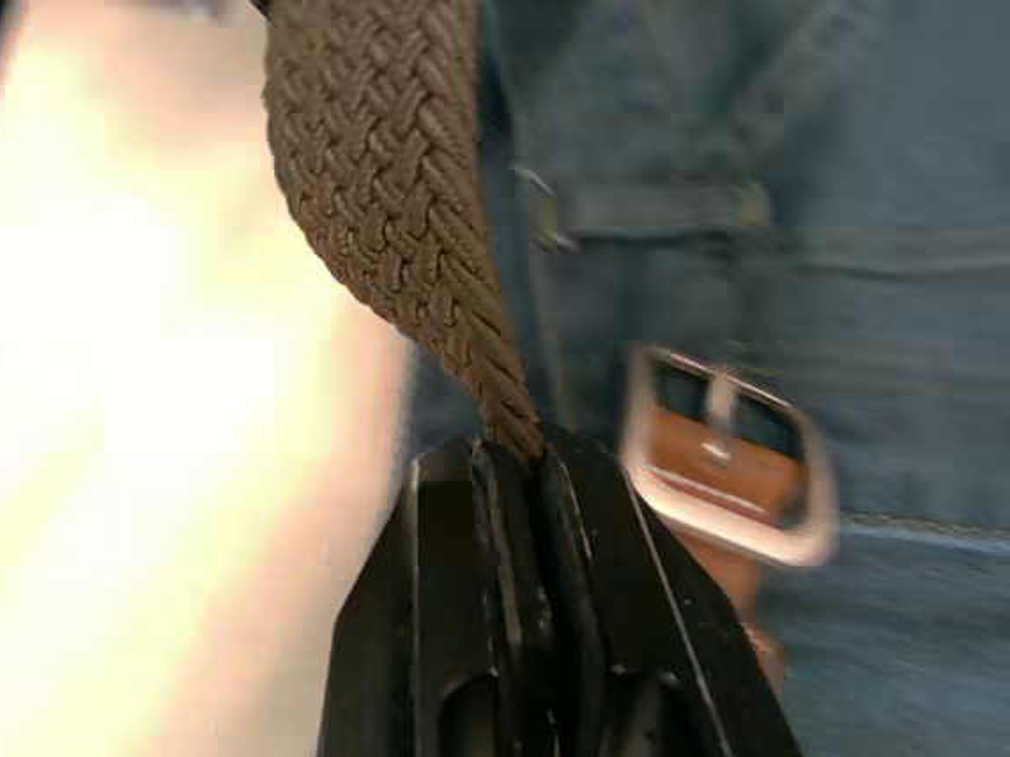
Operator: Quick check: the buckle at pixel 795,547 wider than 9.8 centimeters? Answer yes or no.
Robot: No
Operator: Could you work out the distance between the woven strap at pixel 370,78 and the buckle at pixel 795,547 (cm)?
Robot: 10.1
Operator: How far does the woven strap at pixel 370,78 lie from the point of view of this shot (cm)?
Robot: 7.9
